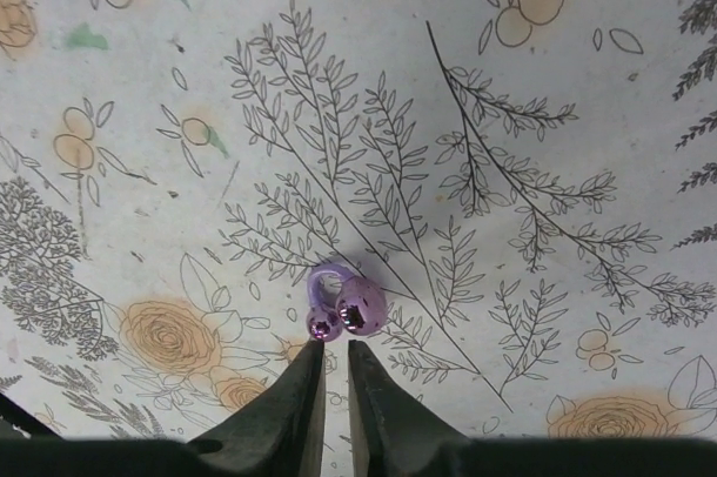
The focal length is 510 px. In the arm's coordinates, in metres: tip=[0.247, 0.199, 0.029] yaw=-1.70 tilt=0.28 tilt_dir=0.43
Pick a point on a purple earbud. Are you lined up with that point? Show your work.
Purple earbud: at (360, 311)
Going straight down, the gripper lands at: (342, 321)
Gap right in the image ≈ 0.005 m
Gap up in the image ≈ 0.003 m
Image right, in the arm's axes = (cos(yaw), sin(yaw)) = (cos(-1.70), sin(-1.70)) = (-0.129, -0.992)
Image up, in the arm's axes = (-sin(yaw), cos(yaw)) = (0.992, -0.129)
Move = gap right × image right + gap up × image up = 0.005 × (-0.129, -0.992) + 0.003 × (0.992, -0.129) = (0.002, -0.005) m
Target = tip + move = (0.247, 0.199) + (0.002, -0.005) = (0.249, 0.194) m
Distance to move = √(0.002² + (-0.005)²) = 0.005 m
Lined up (within 0.02 m)? 0.005 < 0.02, so yes
